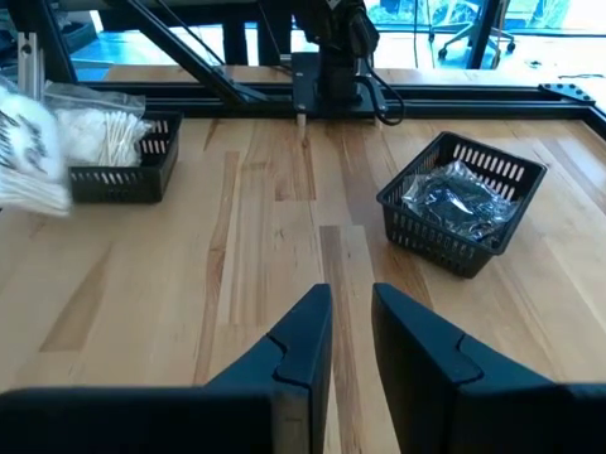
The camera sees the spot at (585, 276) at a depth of 35.9 centimeters.
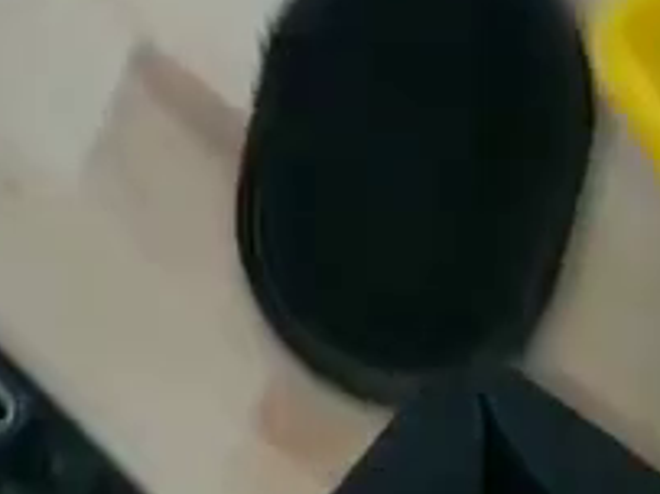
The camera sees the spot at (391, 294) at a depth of 21.4 centimeters.
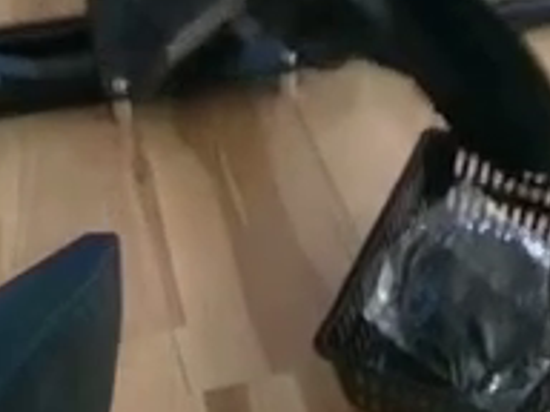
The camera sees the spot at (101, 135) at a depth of 56.4 centimeters.
